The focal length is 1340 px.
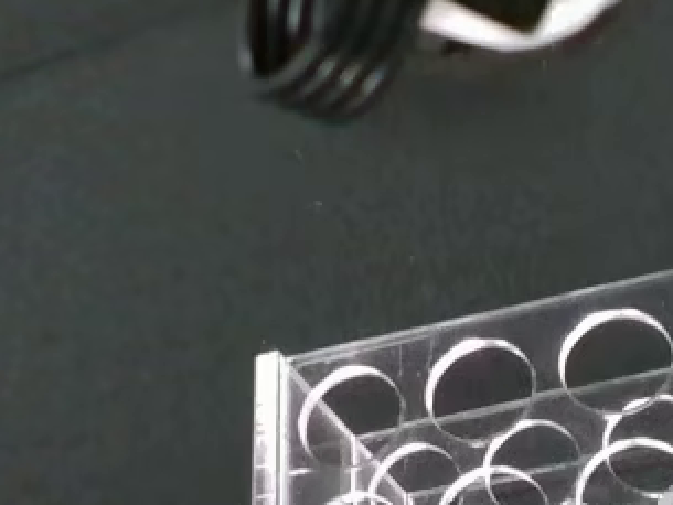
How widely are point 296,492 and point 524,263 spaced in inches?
4.35

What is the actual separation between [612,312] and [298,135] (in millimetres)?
164

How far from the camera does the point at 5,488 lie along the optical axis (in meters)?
0.351

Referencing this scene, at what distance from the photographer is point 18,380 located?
0.369 meters

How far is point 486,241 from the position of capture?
0.332m

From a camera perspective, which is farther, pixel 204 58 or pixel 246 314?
pixel 204 58

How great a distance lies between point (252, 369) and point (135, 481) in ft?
0.130

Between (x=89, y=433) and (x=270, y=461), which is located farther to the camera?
(x=89, y=433)

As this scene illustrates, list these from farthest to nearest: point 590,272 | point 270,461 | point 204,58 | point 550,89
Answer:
point 204,58 → point 550,89 → point 590,272 → point 270,461

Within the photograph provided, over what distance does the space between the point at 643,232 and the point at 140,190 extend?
14.8cm

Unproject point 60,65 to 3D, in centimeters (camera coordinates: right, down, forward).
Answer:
(-8.6, -5.9, 43.1)

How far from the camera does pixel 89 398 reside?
0.356 m

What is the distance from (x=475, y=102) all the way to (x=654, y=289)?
0.461 feet

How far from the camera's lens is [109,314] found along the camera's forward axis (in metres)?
0.368

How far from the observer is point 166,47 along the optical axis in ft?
1.363

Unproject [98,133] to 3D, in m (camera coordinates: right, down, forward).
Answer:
(-0.070, -0.035, 0.407)

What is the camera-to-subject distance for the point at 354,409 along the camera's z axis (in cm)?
27.0

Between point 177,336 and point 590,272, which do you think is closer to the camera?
point 590,272

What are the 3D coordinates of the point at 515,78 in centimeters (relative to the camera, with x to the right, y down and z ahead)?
(4.7, -4.6, 35.5)

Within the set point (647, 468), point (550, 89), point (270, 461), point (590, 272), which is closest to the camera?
point (270, 461)

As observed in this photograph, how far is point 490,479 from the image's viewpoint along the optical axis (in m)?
0.278

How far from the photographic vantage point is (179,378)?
0.348m

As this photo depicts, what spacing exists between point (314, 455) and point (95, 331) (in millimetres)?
139
